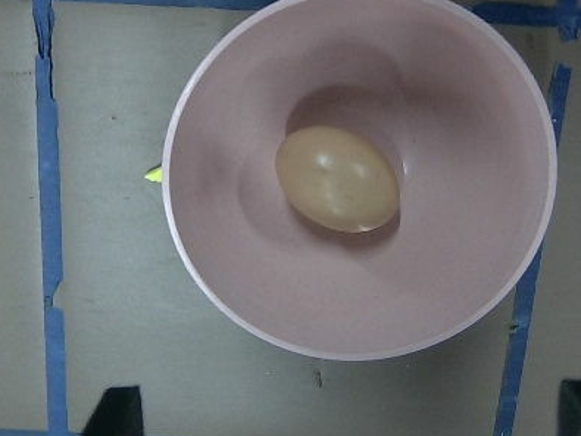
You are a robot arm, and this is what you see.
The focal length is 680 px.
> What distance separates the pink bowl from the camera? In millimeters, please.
300
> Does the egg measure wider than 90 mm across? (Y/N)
N
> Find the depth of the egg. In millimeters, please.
286
